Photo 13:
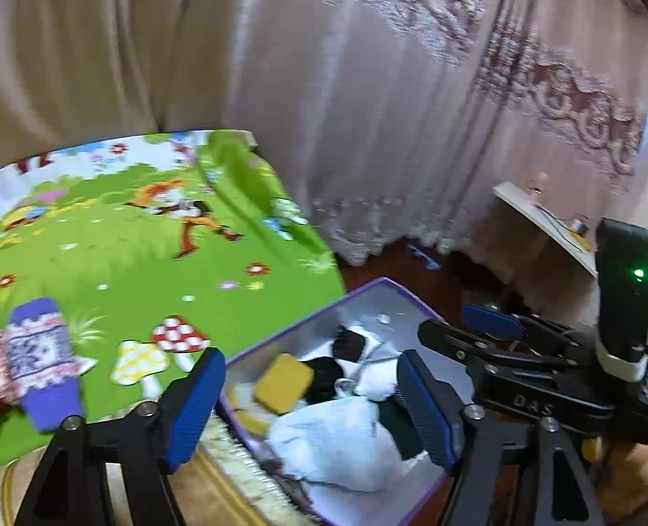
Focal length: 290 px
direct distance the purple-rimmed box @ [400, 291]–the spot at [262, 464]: 33 cm
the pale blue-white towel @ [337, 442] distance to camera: 28 cm
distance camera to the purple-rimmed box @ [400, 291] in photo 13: 44 cm
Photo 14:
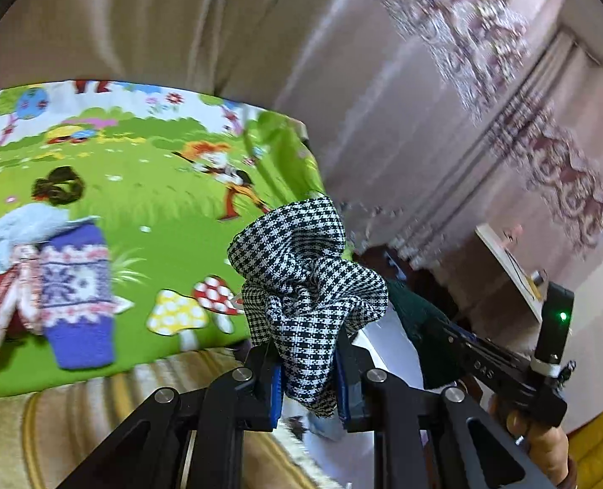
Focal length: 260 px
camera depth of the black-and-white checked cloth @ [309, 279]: 10 cm
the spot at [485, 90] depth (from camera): 77 cm
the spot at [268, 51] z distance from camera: 52 cm
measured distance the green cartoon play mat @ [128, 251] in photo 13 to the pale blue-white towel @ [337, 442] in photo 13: 38 cm
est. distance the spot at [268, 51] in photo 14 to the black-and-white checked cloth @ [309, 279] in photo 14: 66 cm
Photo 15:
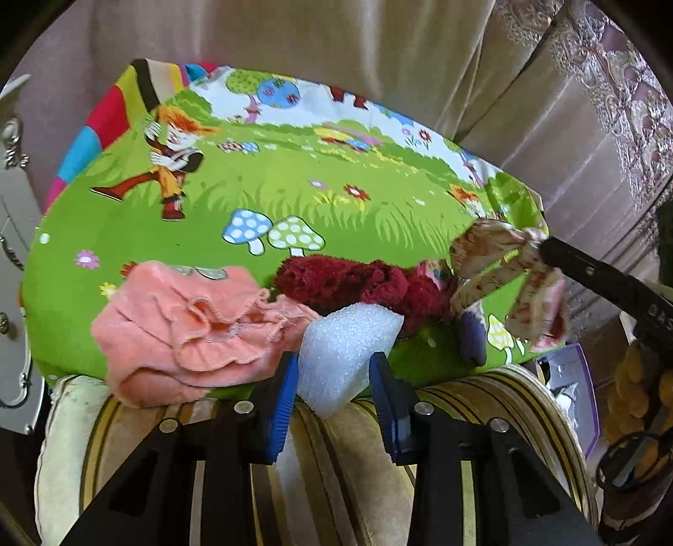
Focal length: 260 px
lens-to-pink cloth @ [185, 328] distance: 11 cm
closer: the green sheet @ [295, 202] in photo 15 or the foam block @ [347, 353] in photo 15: The foam block
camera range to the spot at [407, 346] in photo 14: 44 cm
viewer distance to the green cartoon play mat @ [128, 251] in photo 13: 34 cm
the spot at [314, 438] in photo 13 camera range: 28 cm
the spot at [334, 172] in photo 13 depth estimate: 93 cm
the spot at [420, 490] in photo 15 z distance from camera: 5 cm
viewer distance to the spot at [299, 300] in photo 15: 17 cm
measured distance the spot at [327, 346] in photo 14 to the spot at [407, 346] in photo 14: 43 cm
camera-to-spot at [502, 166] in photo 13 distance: 137 cm
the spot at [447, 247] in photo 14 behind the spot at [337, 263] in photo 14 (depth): 154 cm
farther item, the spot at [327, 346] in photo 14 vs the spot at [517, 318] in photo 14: The spot at [517, 318] in photo 14
